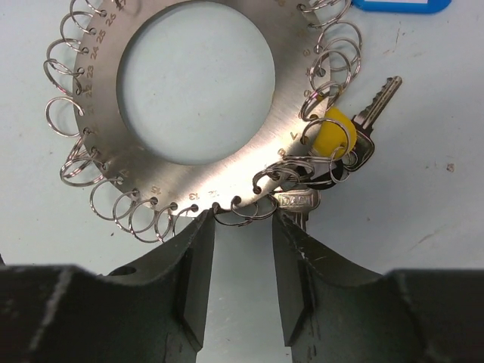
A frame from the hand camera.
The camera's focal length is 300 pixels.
Quick check: is the yellow key seen at (331, 136) on the right side of the gripper?
Answer: Yes
From the gripper, is the silver key seen at (365, 119) toward the left or right edge of the image?
Answer: Right
